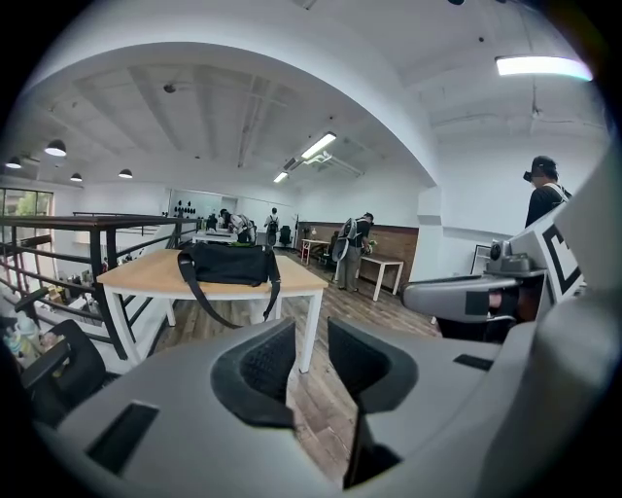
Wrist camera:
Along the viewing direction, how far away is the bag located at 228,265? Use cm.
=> 62.6
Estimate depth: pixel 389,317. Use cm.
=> 185.1
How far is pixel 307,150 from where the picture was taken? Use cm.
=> 294.8
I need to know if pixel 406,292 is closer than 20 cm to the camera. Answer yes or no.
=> Yes.
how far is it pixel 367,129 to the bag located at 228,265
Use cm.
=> 337.8
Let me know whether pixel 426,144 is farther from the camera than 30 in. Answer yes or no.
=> Yes.
